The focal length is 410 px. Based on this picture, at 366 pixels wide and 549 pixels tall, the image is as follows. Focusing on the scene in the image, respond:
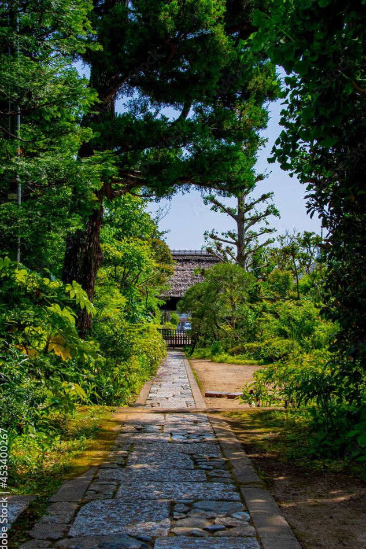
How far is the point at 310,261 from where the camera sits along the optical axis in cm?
2017

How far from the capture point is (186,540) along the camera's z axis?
2.42 m

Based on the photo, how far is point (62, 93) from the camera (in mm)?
4756

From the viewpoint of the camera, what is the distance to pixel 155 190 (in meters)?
7.33

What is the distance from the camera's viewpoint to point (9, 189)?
4811mm

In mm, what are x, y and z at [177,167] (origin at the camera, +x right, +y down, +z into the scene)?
(-88, -1802, 6979)

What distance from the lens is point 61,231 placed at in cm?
467

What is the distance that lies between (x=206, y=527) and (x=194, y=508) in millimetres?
303

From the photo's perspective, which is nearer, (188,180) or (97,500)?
(97,500)

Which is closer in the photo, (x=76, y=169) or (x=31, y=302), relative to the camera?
(x=31, y=302)

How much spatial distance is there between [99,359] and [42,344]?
0.98 m

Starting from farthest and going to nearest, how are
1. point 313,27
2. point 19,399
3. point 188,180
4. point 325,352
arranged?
point 188,180 > point 325,352 > point 19,399 > point 313,27

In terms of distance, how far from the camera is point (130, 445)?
451cm

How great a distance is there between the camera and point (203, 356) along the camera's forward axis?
55.7ft

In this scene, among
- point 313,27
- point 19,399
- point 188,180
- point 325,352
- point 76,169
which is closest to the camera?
point 313,27

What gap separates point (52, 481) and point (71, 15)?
4990mm

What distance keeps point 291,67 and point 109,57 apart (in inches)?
191

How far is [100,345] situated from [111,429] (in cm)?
209

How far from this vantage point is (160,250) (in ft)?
58.3

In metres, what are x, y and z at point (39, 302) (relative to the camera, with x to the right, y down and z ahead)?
(-1.40, 0.27, 4.05)

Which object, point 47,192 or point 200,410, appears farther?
point 200,410

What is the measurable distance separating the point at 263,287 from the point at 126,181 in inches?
496

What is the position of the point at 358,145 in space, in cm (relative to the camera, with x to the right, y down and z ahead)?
(163, -119, 384)
